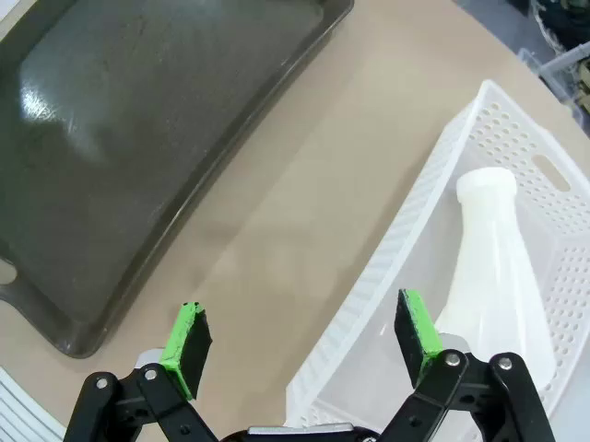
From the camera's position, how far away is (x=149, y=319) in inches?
9.14

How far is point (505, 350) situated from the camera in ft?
0.610

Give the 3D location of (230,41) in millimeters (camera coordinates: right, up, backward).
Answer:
(-57, 161, -254)

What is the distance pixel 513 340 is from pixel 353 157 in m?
0.188

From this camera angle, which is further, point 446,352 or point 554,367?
point 554,367

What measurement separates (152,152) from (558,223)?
15.24 inches

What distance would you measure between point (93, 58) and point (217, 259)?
0.714 feet

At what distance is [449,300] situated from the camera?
0.737 ft

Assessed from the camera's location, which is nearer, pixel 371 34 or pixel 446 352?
pixel 446 352

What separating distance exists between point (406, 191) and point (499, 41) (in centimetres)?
24.7

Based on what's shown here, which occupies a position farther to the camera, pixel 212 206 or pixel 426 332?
pixel 212 206

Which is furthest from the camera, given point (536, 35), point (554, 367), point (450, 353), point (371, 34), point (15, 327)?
point (536, 35)

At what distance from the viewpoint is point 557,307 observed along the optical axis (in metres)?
0.251

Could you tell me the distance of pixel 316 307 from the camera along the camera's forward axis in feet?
0.822

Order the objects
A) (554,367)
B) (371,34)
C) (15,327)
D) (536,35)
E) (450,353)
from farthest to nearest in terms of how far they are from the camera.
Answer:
(536,35) → (371,34) → (15,327) → (554,367) → (450,353)

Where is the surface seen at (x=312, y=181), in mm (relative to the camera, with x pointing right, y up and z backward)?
(12, 36, -258)

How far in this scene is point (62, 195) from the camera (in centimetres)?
22.4

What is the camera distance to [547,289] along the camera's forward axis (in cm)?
27.7

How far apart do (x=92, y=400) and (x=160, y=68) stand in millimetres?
257

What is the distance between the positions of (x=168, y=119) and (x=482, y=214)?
254 mm

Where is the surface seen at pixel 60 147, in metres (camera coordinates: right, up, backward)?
(-0.199, 0.068, -0.226)

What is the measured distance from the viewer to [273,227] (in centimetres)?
25.1

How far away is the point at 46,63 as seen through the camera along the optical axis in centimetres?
22.8
